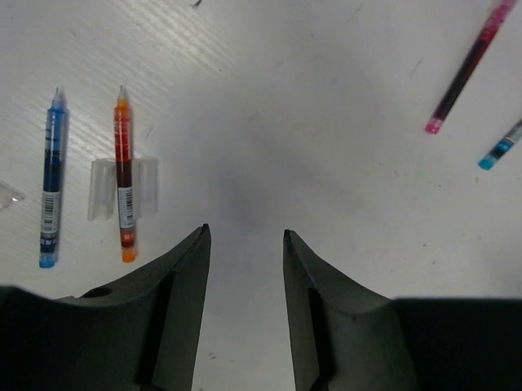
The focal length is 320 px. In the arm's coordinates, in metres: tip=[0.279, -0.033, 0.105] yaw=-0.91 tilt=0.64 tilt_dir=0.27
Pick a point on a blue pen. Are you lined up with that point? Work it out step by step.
Blue pen: pixel (57, 114)
Where the gripper would land if lowered straight down: (218, 184)
Gap right in the picture: about -0.099 m
Gap up in the picture: about 0.052 m
Picture right, in the arm's axes = (cos(yaw), sin(yaw)) = (cos(-0.91), sin(-0.91)) = (0.614, -0.790)
Picture up, in the arm's axes = (-sin(yaw), cos(yaw)) = (0.790, 0.614)
Move = gap right * picture right + gap up * picture up = -0.099 * (0.614, -0.790) + 0.052 * (0.790, 0.614) = (-0.020, 0.110) m
Goal = tip + move = (0.279, -0.033) + (-0.020, 0.110) = (0.259, 0.077) m
Length of the move = sqrt((-0.020)^2 + 0.110^2) = 0.112 m
Lined up (within 0.02 m)? 0.112 >= 0.02, so no
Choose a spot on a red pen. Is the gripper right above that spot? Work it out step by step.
Red pen: pixel (122, 110)
Where the gripper would land if lowered straight down: (218, 184)
Gap right in the picture: about -0.061 m
Gap up in the picture: about 0.054 m
Picture right, in the arm's axes = (cos(yaw), sin(yaw)) = (cos(-0.91), sin(-0.91)) = (0.614, -0.790)
Picture up, in the arm's axes = (-sin(yaw), cos(yaw)) = (0.790, 0.614)
Move = gap right * picture right + gap up * picture up = -0.061 * (0.614, -0.790) + 0.054 * (0.790, 0.614) = (0.005, 0.081) m
Goal = tip + move = (0.279, -0.033) + (0.005, 0.081) = (0.284, 0.048) m
Length of the move = sqrt(0.005^2 + 0.081^2) = 0.081 m
Lined up (within 0.02 m)? 0.081 >= 0.02, so no
